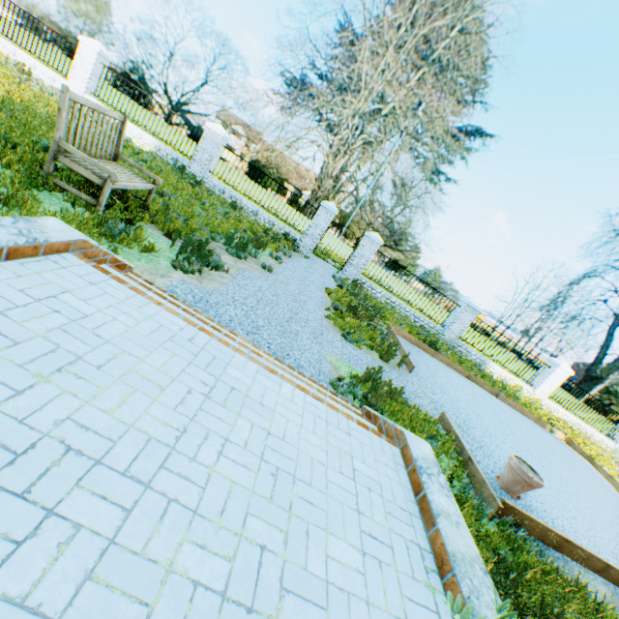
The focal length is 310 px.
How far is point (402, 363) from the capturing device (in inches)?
277

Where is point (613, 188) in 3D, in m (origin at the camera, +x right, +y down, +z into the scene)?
(49.94, -19.93, 50.81)

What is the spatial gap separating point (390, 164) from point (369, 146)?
215 inches

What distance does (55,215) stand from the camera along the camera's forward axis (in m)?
3.87

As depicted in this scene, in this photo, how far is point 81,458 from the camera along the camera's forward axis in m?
1.25

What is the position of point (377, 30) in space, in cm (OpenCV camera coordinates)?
(1130, -4626, 5131)

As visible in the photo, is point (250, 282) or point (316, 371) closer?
point (316, 371)

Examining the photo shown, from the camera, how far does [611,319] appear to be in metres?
54.2

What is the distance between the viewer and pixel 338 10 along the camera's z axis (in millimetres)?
49719

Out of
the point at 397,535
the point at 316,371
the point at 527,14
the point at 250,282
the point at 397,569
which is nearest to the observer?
the point at 397,569

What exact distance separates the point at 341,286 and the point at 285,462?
9.72m

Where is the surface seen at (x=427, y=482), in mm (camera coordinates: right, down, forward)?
(876, 1276, 2287)

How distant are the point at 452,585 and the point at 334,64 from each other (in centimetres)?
6875

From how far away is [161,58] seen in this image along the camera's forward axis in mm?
49969

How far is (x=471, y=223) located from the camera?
204 feet

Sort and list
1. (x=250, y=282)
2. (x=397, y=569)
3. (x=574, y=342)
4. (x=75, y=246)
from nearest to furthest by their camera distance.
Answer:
1. (x=397, y=569)
2. (x=75, y=246)
3. (x=250, y=282)
4. (x=574, y=342)

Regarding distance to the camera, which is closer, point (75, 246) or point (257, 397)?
point (257, 397)

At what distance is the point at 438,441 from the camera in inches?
189

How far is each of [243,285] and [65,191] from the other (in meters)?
3.05

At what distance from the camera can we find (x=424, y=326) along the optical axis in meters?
14.7

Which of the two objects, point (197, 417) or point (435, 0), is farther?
point (435, 0)

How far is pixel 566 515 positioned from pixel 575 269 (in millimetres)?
68275

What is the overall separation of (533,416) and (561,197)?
62.0 metres
